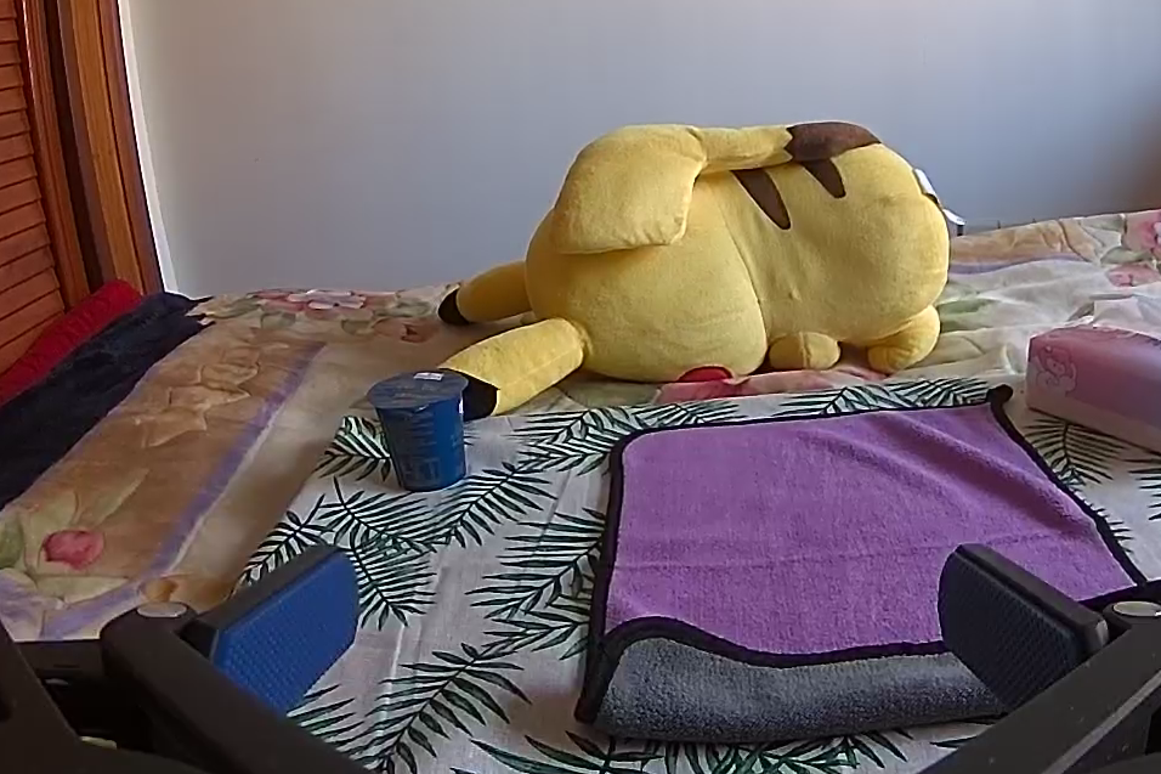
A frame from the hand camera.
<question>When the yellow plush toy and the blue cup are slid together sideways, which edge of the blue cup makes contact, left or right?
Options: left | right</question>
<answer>right</answer>
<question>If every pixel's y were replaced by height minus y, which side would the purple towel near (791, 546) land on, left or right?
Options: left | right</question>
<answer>right</answer>
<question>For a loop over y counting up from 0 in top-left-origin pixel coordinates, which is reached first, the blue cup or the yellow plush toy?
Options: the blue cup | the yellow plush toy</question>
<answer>the yellow plush toy</answer>
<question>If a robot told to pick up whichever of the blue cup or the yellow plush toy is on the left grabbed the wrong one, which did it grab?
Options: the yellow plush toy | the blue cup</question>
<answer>the yellow plush toy</answer>
